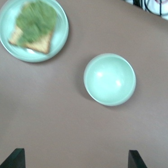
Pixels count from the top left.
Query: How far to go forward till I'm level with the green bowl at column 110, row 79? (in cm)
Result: 35.3
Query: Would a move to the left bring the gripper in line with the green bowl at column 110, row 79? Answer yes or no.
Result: no
